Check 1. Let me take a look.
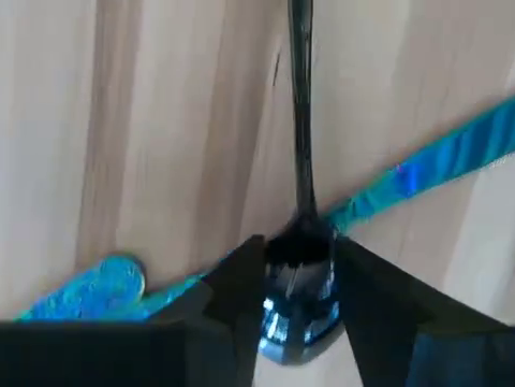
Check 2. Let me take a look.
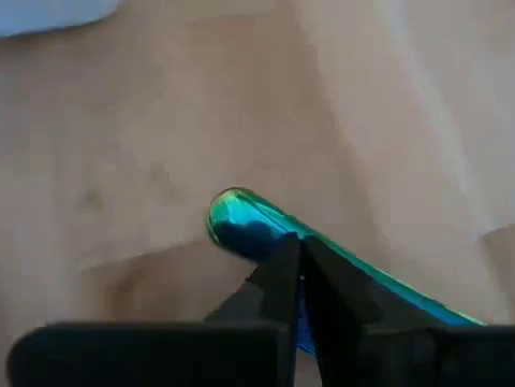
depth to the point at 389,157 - 121 mm
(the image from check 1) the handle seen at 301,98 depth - 115 mm
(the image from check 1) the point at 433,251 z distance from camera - 133 mm
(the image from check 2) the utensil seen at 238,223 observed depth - 104 mm
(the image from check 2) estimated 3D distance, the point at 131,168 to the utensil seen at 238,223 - 38 mm
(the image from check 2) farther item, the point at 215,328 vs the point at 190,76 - the point at 190,76
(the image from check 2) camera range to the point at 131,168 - 109 mm
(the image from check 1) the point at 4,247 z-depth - 121 mm
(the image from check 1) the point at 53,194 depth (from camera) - 119 mm
